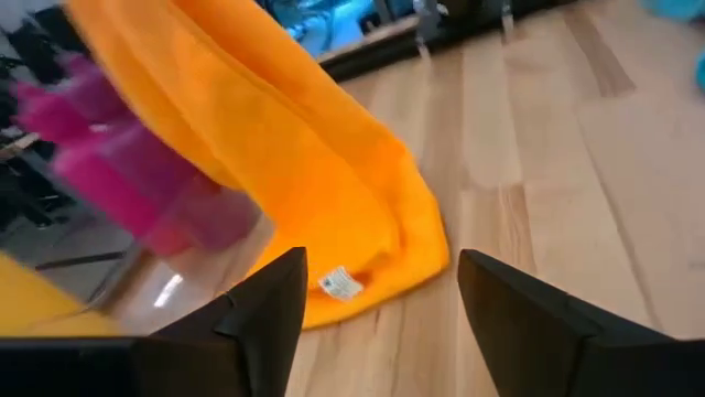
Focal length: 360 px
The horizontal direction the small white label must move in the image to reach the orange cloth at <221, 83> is left.
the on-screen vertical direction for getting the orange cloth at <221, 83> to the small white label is down
